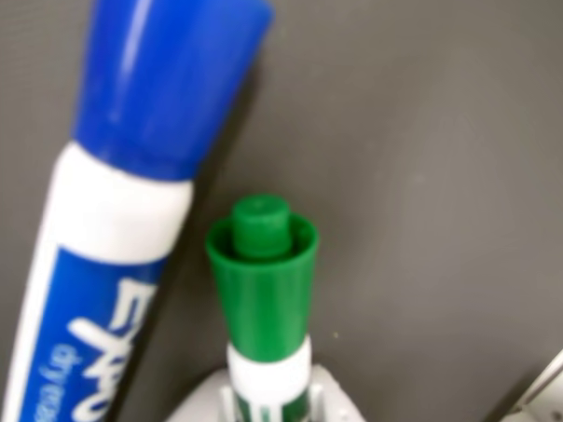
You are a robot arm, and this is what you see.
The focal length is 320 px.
Q1. Next, the distance between the spot at (555, 65) and the spot at (403, 94). Give it in mm. Answer in JSON.
A1. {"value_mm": 34}

Q2. Next, the distance between the spot at (400, 216) and the spot at (372, 92). Give it in mm. Answer in JSON.
A2. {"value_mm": 30}

Q3. Next, the distance between the spot at (343, 378) and the spot at (389, 34). Give it in mm. Answer in JSON.
A3. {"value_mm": 95}

Q4. How far back from the lens is the spot at (400, 216)? Give it in mm. Answer in JSON.
A4. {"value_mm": 79}

Q5. Estimate depth: the spot at (372, 92). Give it in mm. Answer in JSON.
A5. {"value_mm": 65}

